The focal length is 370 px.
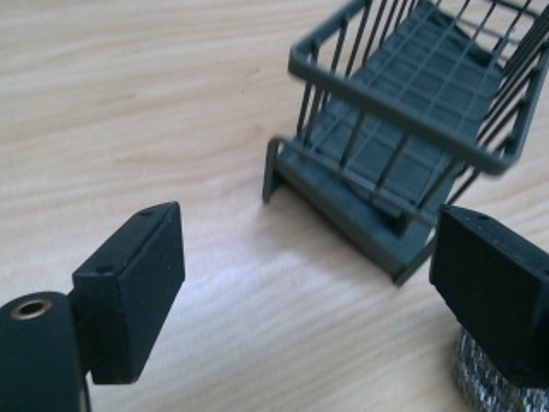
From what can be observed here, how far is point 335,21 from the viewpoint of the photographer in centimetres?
16.2

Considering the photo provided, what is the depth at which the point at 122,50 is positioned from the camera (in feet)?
0.954

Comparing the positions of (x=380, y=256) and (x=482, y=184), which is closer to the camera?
(x=380, y=256)

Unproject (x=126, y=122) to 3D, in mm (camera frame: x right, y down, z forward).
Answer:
(-100, -56, 250)

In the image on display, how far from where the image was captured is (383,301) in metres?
0.201

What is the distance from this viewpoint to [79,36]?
29.4cm

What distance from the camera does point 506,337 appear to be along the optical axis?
0.075m

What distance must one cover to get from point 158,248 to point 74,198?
15.8 cm

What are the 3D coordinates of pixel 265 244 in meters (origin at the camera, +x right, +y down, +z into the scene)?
(-0.005, 0.022, 0.212)

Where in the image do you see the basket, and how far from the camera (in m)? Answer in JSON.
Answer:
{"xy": [424, 121], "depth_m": 0.129}

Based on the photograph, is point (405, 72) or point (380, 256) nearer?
point (380, 256)

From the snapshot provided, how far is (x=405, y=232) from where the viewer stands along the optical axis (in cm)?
20.3

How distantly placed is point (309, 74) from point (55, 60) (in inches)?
9.07

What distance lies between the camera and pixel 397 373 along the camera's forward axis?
181 millimetres

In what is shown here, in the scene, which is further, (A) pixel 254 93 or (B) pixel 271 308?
(A) pixel 254 93

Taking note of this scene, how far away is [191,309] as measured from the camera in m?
0.186

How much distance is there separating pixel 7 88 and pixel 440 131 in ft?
0.916

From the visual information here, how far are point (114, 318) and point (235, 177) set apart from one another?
17.2 centimetres
